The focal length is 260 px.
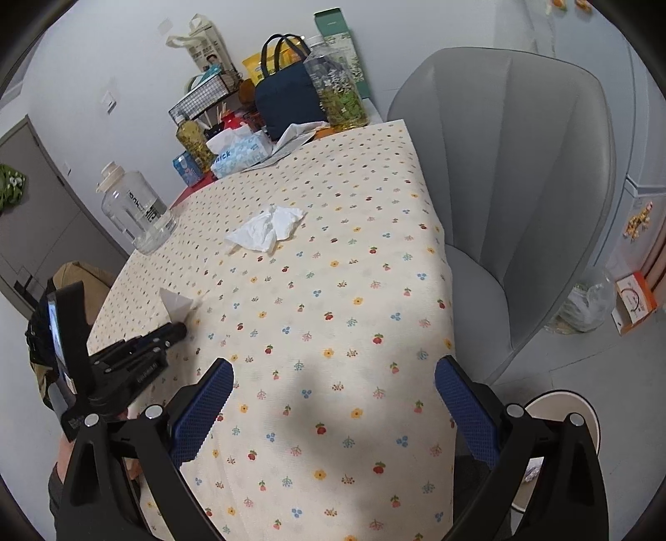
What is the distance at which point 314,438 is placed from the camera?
0.145 meters

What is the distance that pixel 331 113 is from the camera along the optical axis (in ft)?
1.478

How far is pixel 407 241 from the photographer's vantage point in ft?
0.725

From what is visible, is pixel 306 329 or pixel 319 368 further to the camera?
pixel 306 329

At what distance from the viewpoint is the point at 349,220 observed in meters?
0.268

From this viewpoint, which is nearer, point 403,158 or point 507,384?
point 403,158

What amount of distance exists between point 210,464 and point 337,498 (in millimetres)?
107

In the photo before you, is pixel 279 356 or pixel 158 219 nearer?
pixel 279 356

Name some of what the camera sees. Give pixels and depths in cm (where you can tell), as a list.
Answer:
- tissue (269, 229): 29.1 cm
- wrapper (177, 302): 25.0 cm
- white bin (564, 405)
- grey chair (520, 187): 31.8 cm

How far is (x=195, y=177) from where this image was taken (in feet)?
2.118

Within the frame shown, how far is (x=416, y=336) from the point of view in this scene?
0.545 ft

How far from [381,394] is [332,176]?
0.301 meters

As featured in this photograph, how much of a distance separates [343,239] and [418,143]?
358mm

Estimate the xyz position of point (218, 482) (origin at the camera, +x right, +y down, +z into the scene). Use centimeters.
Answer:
(-8.8, 15.1, 13.8)

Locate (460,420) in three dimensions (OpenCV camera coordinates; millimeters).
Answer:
(50, 53, 80)

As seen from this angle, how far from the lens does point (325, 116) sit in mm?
511

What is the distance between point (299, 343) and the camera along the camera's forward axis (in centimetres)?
19.5

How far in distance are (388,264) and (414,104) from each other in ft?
1.356
